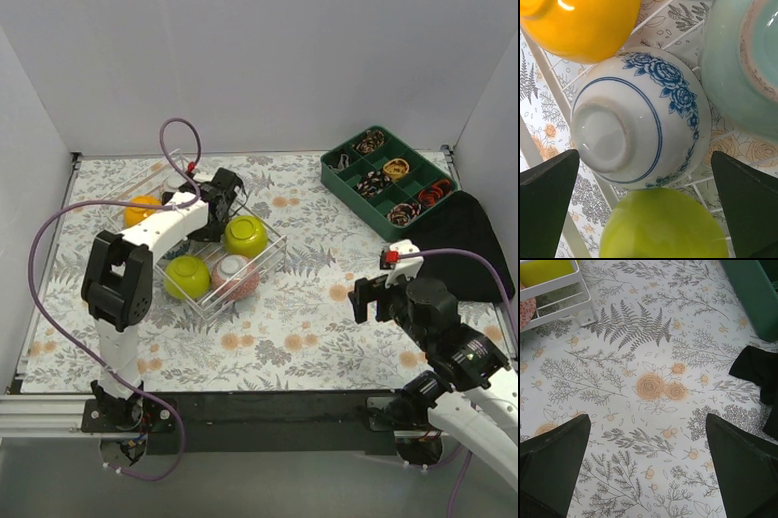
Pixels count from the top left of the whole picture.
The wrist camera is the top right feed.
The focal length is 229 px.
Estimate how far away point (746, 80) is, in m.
0.096
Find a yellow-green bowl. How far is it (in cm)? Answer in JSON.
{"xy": [663, 228], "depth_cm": 16.0}
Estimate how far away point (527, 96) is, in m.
0.335
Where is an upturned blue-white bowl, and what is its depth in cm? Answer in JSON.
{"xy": [640, 118], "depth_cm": 13.7}
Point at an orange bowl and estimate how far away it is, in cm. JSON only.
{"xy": [575, 16], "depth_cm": 15.1}
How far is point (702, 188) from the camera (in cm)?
23.2
